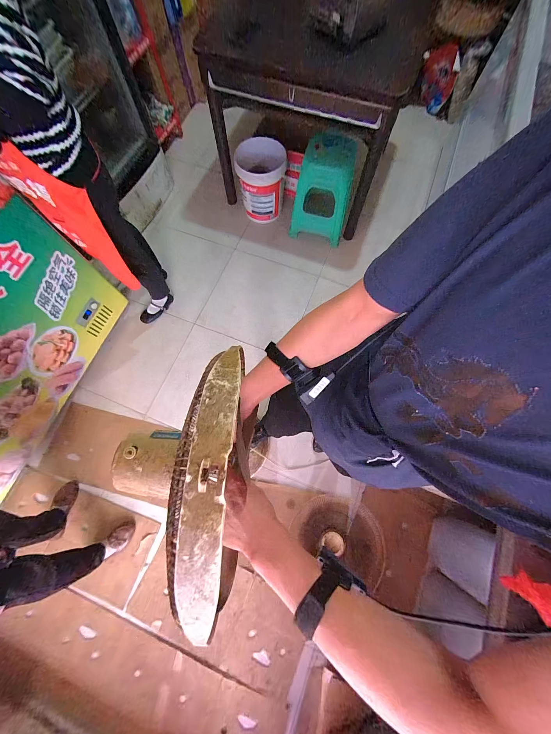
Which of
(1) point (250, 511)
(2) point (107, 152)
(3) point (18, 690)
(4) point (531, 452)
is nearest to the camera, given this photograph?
(4) point (531, 452)

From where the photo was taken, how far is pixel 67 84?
113.0 cm

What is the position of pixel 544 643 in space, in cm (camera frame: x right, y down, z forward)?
(20.5, 21.1, 19.8)

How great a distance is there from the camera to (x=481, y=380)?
217 millimetres

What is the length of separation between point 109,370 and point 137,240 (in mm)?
698

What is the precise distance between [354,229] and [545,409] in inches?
71.62

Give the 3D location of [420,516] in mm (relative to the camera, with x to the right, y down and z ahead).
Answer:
(668, 692, 1194)

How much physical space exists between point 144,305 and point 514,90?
194.2 centimetres

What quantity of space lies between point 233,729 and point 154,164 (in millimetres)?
2793

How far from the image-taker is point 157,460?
42.5 cm

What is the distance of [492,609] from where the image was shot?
0.786m

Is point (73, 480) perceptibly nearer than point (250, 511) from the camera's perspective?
No

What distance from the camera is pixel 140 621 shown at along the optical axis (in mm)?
1103

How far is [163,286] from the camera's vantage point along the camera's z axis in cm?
144.1

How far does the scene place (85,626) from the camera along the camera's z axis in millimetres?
1106

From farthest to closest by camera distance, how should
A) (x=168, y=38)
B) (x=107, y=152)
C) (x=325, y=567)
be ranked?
1. (x=168, y=38)
2. (x=107, y=152)
3. (x=325, y=567)

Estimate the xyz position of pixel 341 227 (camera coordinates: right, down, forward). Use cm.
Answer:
(42.1, -88.5, 164.8)

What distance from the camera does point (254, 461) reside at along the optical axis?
1290mm

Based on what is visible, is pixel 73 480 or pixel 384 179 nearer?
pixel 73 480

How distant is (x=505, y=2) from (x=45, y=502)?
3091 mm

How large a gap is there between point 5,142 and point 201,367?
3.273ft

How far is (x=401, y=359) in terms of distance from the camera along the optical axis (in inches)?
12.28

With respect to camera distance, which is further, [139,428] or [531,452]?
[139,428]
